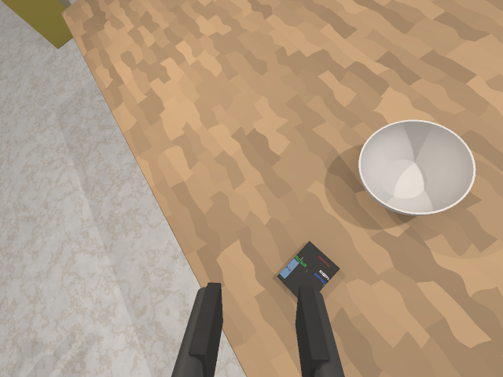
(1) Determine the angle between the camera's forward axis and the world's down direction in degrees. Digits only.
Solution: 24
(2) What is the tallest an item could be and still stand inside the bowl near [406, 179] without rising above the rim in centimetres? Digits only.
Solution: 5
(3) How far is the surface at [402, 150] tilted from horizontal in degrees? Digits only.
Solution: 41
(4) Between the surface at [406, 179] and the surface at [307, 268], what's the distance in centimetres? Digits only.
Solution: 19
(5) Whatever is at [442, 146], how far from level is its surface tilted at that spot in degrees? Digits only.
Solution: 61
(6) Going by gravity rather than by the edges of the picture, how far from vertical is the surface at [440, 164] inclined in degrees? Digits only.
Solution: 44
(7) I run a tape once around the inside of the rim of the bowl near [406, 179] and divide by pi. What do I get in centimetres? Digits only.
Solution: 13
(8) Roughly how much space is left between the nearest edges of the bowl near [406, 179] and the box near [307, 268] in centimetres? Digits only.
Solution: 10
